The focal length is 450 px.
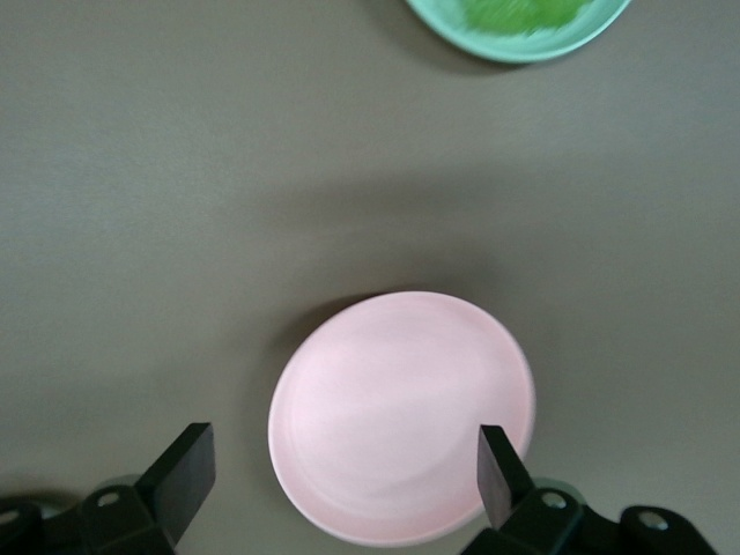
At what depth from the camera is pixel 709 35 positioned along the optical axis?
34.5 centimetres

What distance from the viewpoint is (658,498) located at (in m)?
0.42

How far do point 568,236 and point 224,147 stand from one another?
264 millimetres

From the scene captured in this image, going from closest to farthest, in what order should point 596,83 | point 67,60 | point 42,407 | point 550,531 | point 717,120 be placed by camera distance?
point 550,531
point 67,60
point 42,407
point 596,83
point 717,120

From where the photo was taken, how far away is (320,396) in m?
0.33

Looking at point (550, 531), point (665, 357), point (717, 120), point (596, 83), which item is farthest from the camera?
point (665, 357)

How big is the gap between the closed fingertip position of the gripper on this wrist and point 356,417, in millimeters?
180

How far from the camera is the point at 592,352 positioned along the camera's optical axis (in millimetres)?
377

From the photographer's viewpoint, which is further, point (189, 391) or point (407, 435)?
point (407, 435)

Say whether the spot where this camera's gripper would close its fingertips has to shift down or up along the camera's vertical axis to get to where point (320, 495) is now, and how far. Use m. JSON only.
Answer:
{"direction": "down", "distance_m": 0.097}

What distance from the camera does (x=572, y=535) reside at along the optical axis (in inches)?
3.76

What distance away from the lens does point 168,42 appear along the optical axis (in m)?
0.28

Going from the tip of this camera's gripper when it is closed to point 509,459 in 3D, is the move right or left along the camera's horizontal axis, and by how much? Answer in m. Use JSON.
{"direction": "right", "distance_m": 0.049}

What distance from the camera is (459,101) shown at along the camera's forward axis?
31.7 cm

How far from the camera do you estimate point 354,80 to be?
0.30m

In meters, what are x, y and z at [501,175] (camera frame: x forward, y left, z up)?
(0.333, -0.095, 0.080)

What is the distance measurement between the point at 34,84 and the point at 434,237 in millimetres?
270

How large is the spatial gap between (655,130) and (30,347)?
1.574ft

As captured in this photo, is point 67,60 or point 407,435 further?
point 407,435

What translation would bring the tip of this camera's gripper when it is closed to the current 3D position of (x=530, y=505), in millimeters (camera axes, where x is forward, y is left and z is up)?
(-59, -47, 10)

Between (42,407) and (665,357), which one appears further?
(665,357)

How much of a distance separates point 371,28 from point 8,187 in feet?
0.82

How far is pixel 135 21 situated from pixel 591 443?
1.540 ft

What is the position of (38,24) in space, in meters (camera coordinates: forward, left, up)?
(0.261, 0.196, 0.151)

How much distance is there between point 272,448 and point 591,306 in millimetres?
274

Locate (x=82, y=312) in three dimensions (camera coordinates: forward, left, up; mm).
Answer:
(294, 192, -20)

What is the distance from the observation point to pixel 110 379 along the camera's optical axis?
0.30 m
